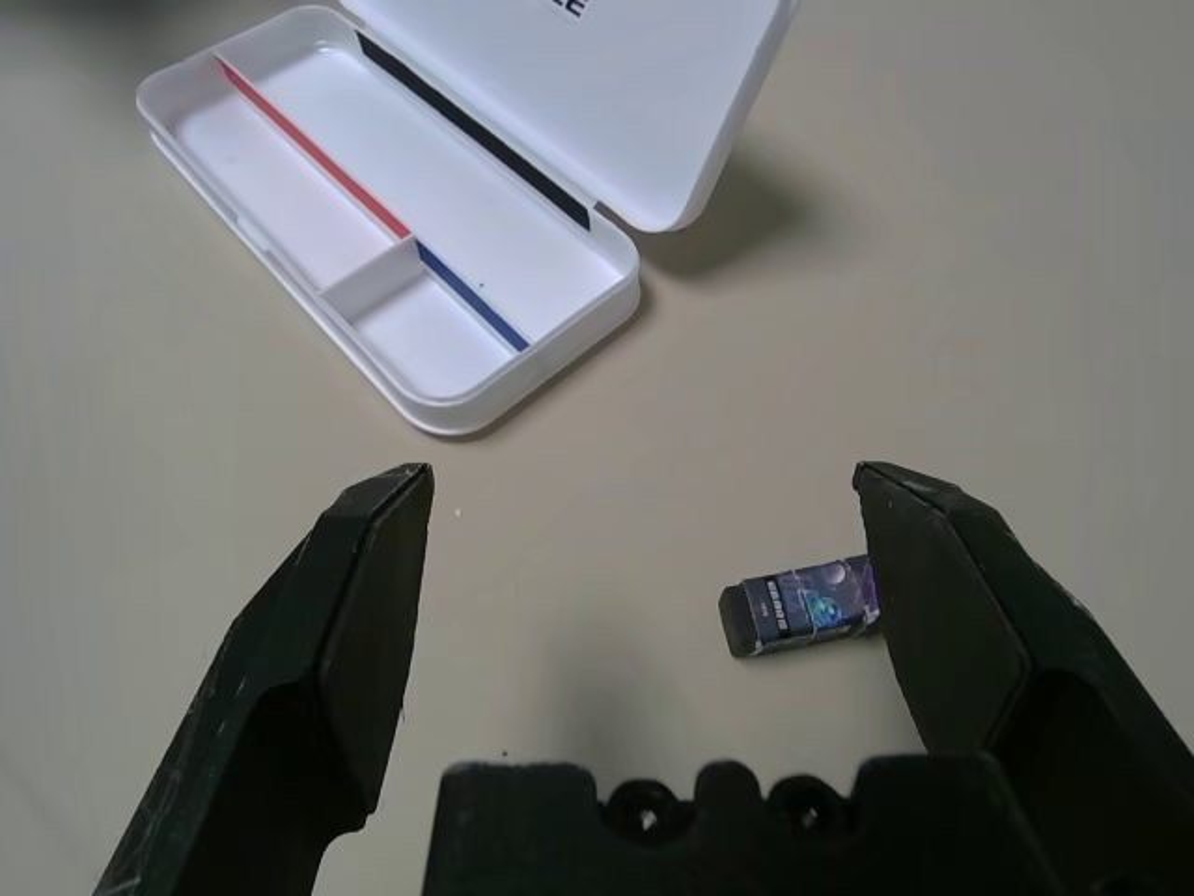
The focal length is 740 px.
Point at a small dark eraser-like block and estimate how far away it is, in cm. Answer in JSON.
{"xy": [797, 607], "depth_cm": 17.2}
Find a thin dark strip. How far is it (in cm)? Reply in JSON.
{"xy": [396, 66], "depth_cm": 27.3}
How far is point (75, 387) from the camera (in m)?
0.227
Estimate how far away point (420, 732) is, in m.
0.174
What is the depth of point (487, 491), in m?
0.201
